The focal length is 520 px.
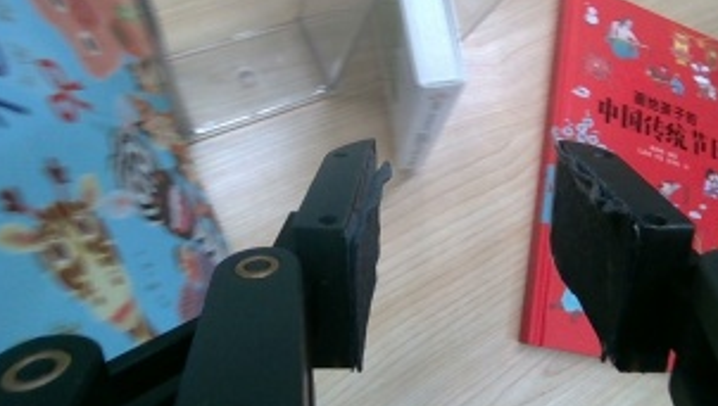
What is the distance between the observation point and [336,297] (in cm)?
8.1

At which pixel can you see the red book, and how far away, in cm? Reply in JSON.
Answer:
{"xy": [650, 129], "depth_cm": 32.6}

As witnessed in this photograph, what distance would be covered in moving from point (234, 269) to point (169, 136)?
0.191 meters

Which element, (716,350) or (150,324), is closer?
(716,350)

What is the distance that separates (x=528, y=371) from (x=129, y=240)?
220 millimetres

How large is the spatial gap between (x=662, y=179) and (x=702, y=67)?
0.102 m

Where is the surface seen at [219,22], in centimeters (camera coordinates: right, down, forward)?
(-7.4, -9.8, 28.3)

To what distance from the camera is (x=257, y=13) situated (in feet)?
0.947

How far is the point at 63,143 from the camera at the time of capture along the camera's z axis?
169 millimetres

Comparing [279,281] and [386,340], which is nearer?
[279,281]

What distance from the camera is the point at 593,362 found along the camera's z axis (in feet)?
0.983

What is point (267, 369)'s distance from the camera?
0.187ft

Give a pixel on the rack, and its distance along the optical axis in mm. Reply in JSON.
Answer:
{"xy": [269, 22], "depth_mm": 289}

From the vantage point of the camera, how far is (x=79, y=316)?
0.145 metres

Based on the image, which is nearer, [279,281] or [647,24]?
[279,281]

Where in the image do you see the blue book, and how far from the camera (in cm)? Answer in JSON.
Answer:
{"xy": [5, 129], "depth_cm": 14.8}

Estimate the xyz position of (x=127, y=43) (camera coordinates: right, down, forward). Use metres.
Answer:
(-0.106, -0.074, 0.246)

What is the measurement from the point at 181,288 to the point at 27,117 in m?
0.077

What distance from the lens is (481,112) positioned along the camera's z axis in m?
0.311

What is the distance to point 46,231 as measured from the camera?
146mm
